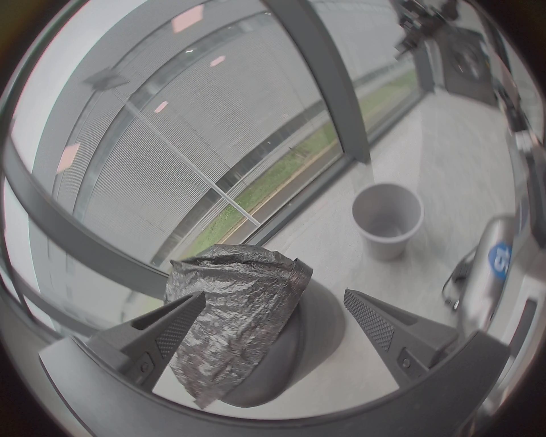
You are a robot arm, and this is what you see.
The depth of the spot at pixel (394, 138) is 762 mm.
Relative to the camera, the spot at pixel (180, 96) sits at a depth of 402 mm.
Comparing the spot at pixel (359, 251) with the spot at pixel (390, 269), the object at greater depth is the spot at pixel (359, 251).
